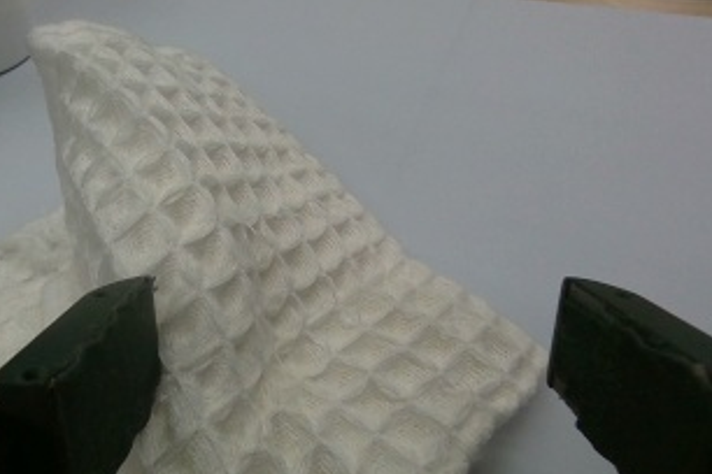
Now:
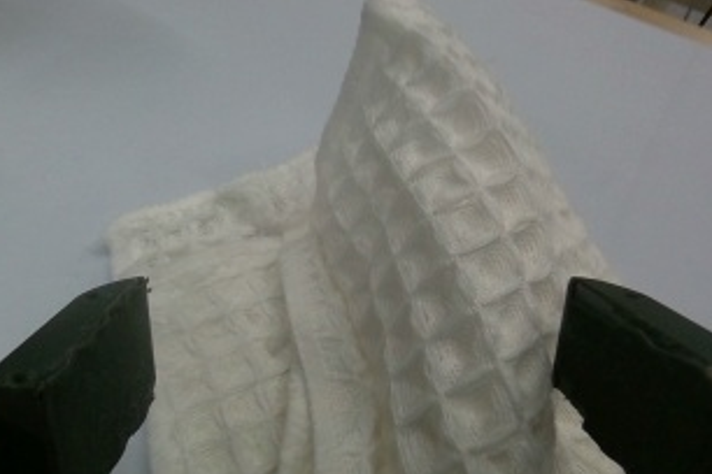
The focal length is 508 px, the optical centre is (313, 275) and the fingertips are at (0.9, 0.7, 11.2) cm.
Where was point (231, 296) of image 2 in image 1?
[0, 340]
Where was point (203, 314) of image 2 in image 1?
out of view
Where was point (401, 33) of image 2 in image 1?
[56, 57]
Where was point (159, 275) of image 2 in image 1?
out of view
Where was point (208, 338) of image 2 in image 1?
out of view
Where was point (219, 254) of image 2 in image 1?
out of view
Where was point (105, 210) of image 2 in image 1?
out of view
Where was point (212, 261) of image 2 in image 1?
out of view
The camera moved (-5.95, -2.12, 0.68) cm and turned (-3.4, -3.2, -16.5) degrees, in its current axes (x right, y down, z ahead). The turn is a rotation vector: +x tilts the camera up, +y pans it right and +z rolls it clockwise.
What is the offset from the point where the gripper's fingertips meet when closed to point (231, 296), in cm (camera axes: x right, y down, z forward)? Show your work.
Match in image 1: (0, 340)
Lens distortion: small
Corrected for the turn = (0, 340) rotated by (3.4, 3.2, 16.5) degrees = (37, 224)
Shift in x = 37 - 231 = -194 px
Pixels from centre = 37 - 313 = -276 px
Depth = (focal length · move right - pixels from centre · move ahead) / shift = (508 · (-5.95) - (-276) · 0.68) / (-194) = (-3022.6 - (-187.68)) / (-194) = -2834.92 / (-194) = 14.6 cm
Right of the camera = (x - centre x) · depth / focal length = (231 - 313) · 14.6 / 508 = -2.4 cm
Down from the camera = (y - centre y) · depth / focal length = (296 - 275) · 14.6 / 508 = 0.6 cm
From the fingertips = (right, down, depth) - fingertips = (-2.4, 0.6, 14.6) - (0.9, 0.7, 11.2) = (-3.3, -0.1, 3.4) cm
Between the fingers? no
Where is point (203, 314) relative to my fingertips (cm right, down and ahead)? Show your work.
Match in image 1: out of view, so can't triangulate
Depth ≈ 13.9 cm
Right of the camera = (x - centre x) · depth / focal length = (203 - 313) · 13.9 / 508 = -3.0 cm
Down from the camera = (y - centre y) · depth / focal length = (314 - 275) · 13.9 / 508 = 1.1 cm
From the fingertips = (right, down, depth) - fingertips = (-3.0, 1.1, 13.9) - (0.9, 0.7, 11.2) = (-3.9, 0.4, 2.7) cm
Between the fingers? no
